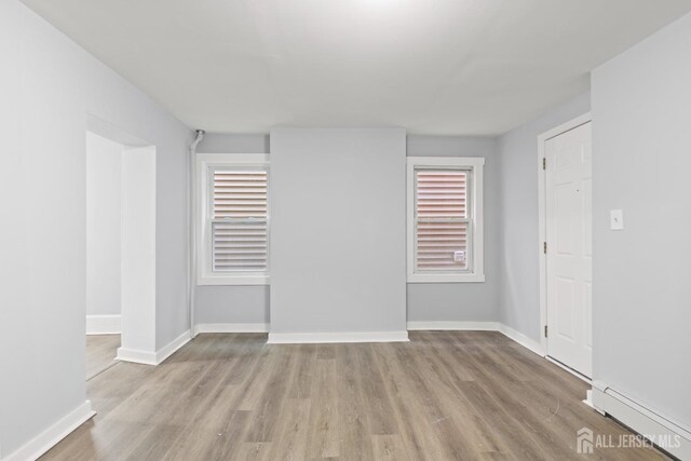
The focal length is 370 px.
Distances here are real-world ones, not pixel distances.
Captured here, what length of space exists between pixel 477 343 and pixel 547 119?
2.52m

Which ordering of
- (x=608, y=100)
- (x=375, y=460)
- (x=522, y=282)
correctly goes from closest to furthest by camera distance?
1. (x=375, y=460)
2. (x=608, y=100)
3. (x=522, y=282)

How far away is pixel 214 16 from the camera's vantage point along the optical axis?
2.06 metres

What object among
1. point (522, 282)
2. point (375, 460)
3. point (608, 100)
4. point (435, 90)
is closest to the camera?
point (375, 460)

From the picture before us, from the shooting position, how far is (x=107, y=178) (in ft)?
15.1

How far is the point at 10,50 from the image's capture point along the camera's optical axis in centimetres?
190

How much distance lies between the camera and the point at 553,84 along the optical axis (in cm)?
303

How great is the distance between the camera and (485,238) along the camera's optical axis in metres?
4.79

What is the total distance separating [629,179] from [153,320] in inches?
160

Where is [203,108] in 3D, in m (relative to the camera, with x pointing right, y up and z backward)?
(-1.41, 1.21, -3.62)

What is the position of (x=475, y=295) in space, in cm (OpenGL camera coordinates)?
(169, -84, -476)

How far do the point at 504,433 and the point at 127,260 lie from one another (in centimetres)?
350

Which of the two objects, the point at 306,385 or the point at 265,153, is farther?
the point at 265,153

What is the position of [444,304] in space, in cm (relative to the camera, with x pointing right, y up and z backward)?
(128, -96, -474)

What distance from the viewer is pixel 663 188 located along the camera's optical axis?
216 centimetres

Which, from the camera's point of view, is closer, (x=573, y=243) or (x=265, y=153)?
(x=573, y=243)

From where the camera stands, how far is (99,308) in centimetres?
462

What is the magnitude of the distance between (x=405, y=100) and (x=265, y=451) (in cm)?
299

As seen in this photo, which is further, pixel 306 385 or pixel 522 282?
pixel 522 282

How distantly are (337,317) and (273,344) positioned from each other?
0.78 meters

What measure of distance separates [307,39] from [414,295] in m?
3.35

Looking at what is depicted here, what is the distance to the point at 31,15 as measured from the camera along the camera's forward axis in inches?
80.0

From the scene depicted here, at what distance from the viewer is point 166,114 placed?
375 cm
